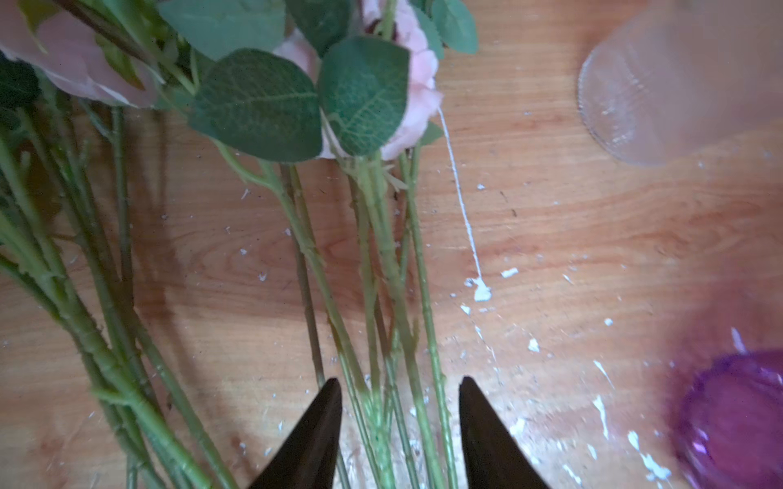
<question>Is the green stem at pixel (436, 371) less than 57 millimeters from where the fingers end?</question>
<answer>No</answer>
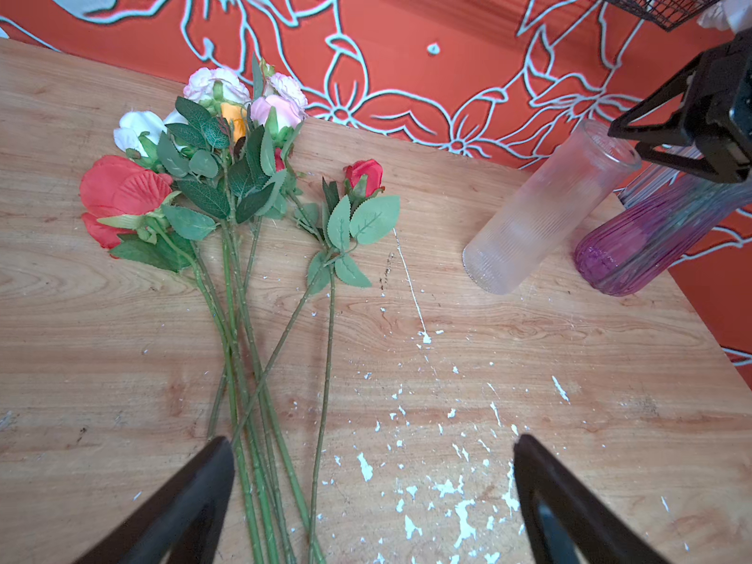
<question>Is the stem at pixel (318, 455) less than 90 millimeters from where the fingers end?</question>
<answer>No</answer>
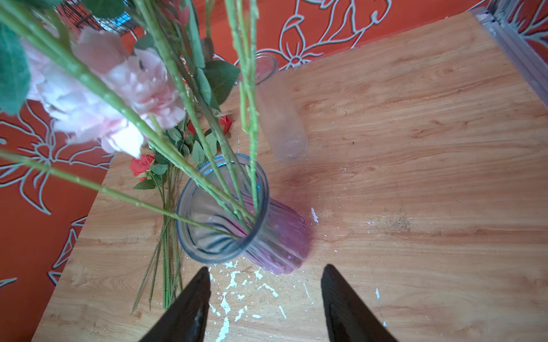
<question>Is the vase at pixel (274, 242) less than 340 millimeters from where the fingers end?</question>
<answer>Yes</answer>
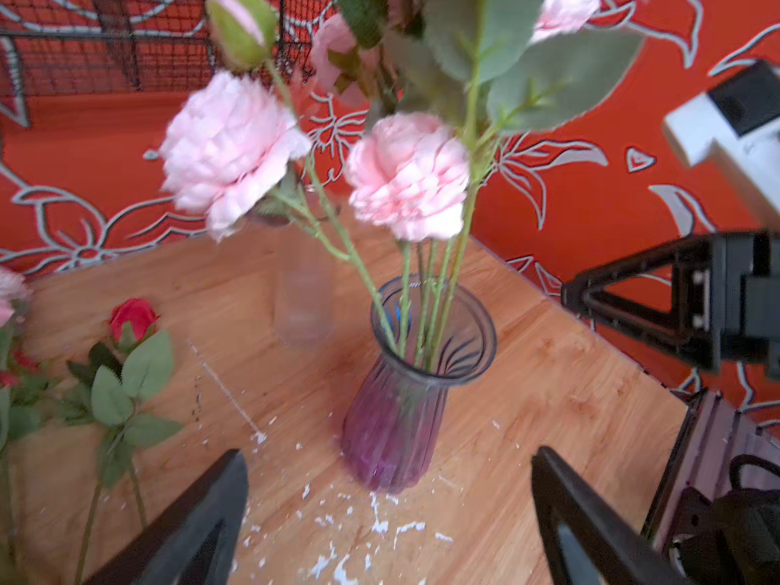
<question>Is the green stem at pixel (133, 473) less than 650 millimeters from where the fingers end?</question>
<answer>Yes</answer>
